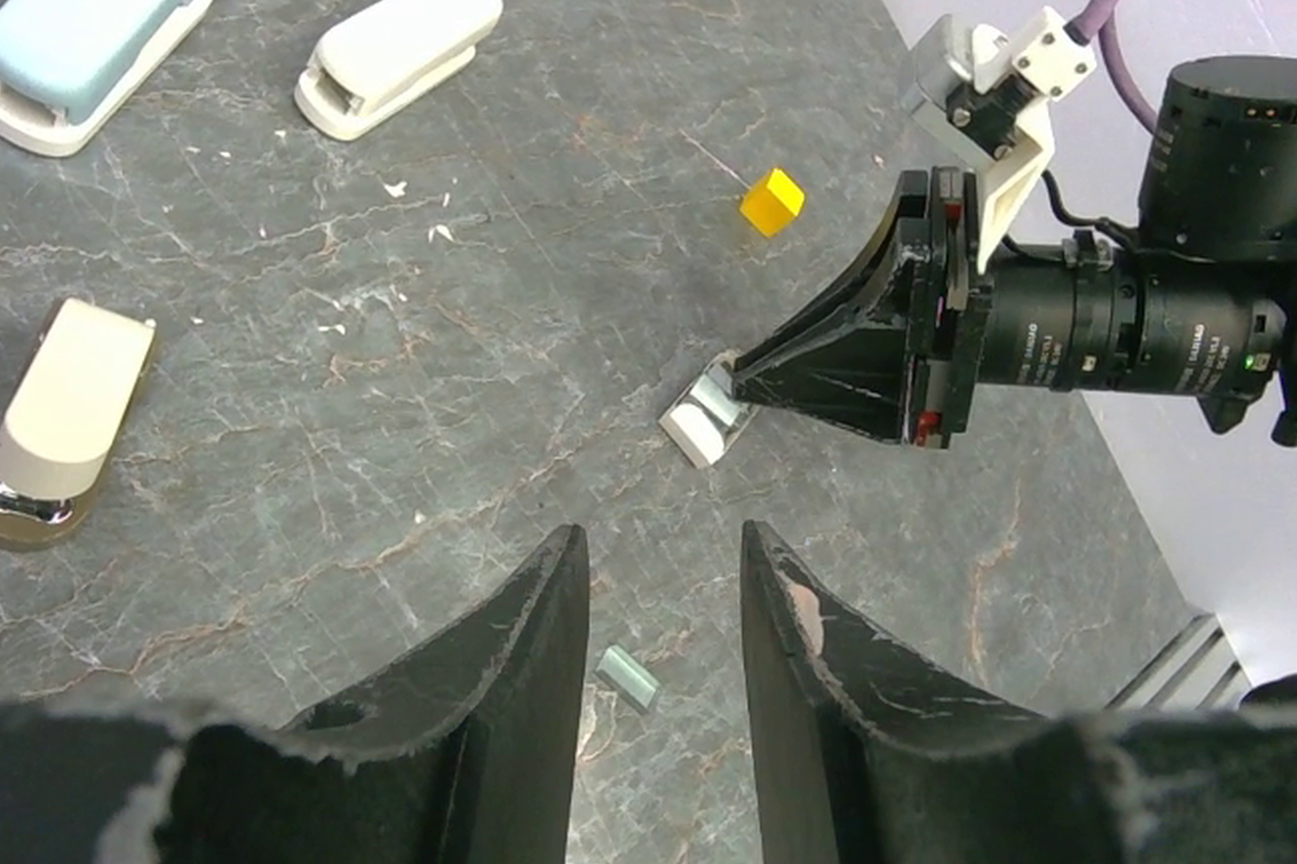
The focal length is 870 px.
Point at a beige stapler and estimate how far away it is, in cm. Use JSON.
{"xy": [37, 478], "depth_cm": 19.9}
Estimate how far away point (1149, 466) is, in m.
0.743
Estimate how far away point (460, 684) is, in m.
0.082
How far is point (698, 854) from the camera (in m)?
0.318
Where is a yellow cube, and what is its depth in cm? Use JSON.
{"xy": [774, 197], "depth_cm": 50.0}
